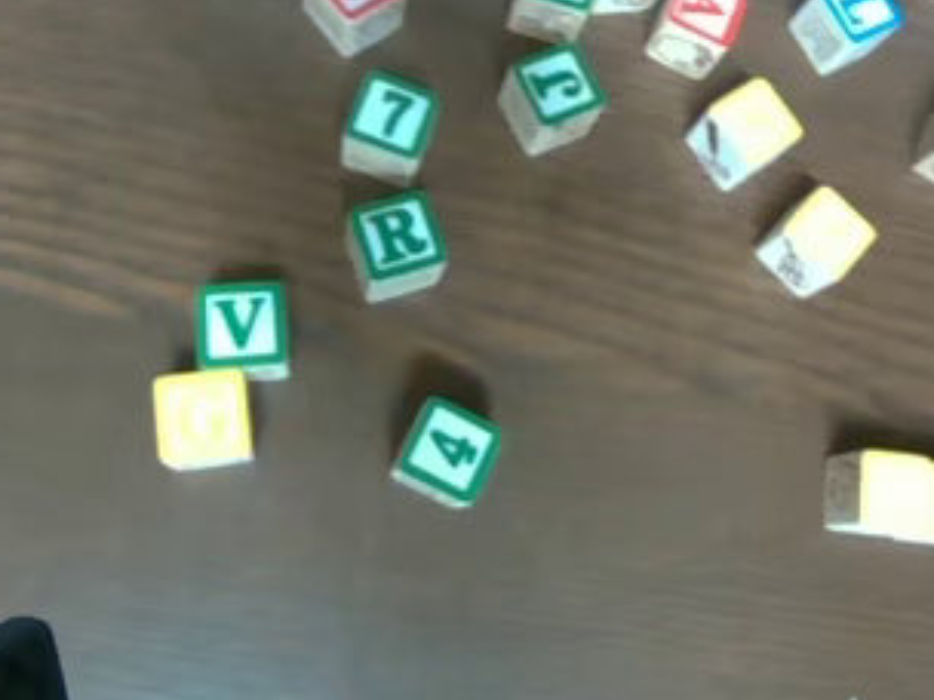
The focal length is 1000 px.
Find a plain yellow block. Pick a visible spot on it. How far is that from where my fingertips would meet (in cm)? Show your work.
Where the fingertips would meet: pixel (498, 676), depth ≈ 9.5 cm
Plain yellow block: pixel (198, 397), depth ≈ 34.4 cm
Ahead = object depth - fingertip depth = 34.4 - 9.5 = 24.9 cm
Right of the fingertips ≈ -10.6 cm
Down from the fingertips ≈ -0.8 cm
Straight-line distance = sqrt(ahead^2 + right^2 + down^2) = sqrt(24.9^2 + (-10.6)^2 + (-0.8)^2) = 27.1 cm
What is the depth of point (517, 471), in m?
0.389
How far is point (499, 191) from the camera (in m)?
0.414
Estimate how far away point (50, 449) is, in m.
0.360
